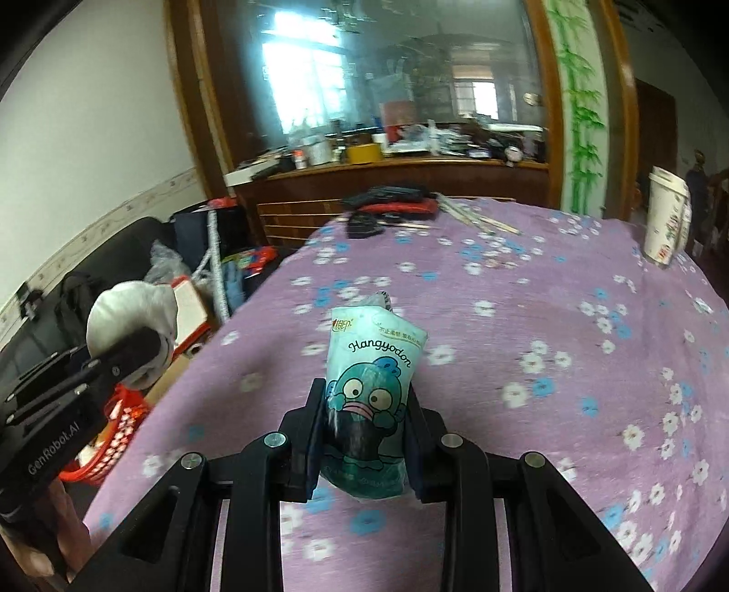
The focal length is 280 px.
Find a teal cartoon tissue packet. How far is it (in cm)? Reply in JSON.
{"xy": [369, 392], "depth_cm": 9.6}
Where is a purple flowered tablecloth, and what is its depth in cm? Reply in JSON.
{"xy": [524, 327], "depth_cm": 26.4}
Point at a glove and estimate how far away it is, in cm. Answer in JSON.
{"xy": [132, 327], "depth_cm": 11.8}
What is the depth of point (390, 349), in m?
0.102
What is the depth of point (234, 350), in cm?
31.0
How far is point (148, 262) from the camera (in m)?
0.931
